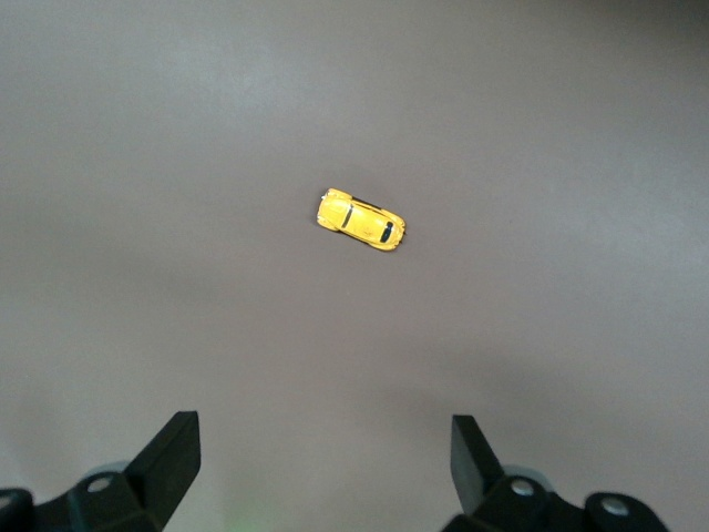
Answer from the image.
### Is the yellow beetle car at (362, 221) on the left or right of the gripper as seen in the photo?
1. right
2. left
1.

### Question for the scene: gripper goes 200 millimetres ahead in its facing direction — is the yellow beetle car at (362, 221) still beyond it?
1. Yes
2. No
1.

